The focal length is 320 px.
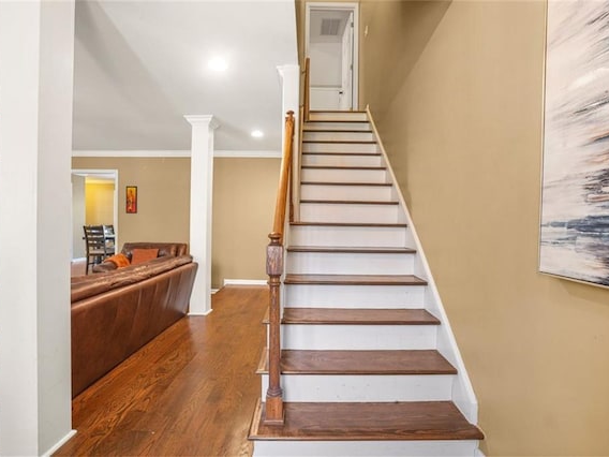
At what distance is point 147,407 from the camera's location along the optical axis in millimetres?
1986

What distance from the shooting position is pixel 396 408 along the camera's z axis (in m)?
1.60

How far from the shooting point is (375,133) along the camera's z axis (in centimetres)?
390

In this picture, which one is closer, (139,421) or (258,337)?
(139,421)

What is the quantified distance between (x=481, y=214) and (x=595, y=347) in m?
0.70

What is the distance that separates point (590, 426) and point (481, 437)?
0.64m

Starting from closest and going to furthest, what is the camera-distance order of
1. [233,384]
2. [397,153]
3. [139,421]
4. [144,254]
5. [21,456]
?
1. [21,456]
2. [139,421]
3. [233,384]
4. [397,153]
5. [144,254]

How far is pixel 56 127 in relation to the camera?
154 centimetres

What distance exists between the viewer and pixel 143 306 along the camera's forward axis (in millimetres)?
2770

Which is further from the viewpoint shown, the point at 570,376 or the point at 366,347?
the point at 366,347

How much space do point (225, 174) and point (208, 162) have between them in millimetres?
2074

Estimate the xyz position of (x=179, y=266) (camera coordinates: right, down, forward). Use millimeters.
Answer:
(-1376, 420, 3567)

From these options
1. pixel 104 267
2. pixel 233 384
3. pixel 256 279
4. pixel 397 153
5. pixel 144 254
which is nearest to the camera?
pixel 233 384

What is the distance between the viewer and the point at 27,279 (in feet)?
4.71

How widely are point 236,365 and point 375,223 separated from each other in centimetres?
161

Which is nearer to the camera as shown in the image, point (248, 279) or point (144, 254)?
point (144, 254)

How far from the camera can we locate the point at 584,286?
0.90m

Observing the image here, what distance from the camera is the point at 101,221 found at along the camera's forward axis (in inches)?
417

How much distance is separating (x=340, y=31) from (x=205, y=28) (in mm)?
4918

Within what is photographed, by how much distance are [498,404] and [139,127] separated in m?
5.08

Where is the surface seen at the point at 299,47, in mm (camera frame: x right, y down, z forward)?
(-46, -1820, 3228)

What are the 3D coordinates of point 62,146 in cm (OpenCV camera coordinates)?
(-117, -40, 158)

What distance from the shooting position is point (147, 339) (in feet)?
9.84
